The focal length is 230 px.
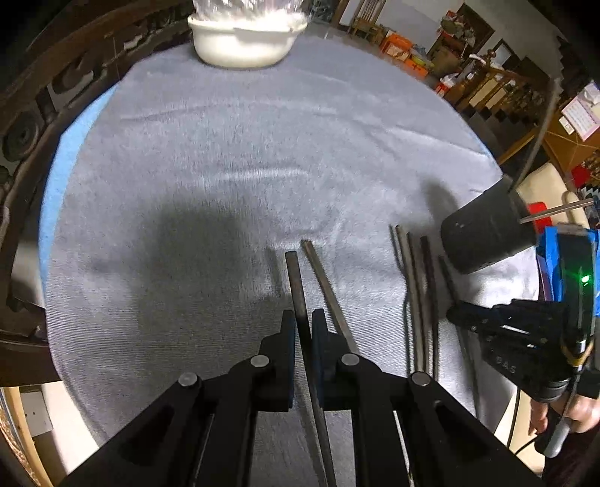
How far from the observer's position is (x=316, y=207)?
0.625ft

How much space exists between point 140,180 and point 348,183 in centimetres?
19.1

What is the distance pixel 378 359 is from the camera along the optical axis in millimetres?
159

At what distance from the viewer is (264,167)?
7.52 inches

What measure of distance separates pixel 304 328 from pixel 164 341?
92 millimetres

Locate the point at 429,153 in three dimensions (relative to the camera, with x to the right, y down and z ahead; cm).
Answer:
(19.8, -15.9, 28.7)

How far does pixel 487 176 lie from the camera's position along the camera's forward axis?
1.151ft

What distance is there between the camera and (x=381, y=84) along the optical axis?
0.344 meters

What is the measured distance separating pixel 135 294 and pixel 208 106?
20.8 cm

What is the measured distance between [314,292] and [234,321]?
0.197ft

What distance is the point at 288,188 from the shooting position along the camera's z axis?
0.622ft

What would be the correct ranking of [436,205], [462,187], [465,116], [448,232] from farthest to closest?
[465,116] → [462,187] → [436,205] → [448,232]

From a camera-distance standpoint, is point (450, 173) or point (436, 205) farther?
point (450, 173)

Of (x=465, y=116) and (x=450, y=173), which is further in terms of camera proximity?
(x=465, y=116)

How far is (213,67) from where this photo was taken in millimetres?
234

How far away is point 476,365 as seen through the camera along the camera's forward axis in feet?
0.605

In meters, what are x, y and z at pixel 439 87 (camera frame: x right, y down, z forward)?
(1.969, -2.387, 2.127)

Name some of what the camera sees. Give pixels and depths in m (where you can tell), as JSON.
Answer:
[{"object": "grey cloth", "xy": [224, 157], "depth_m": 0.183}, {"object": "white bowl", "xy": [240, 41]}]
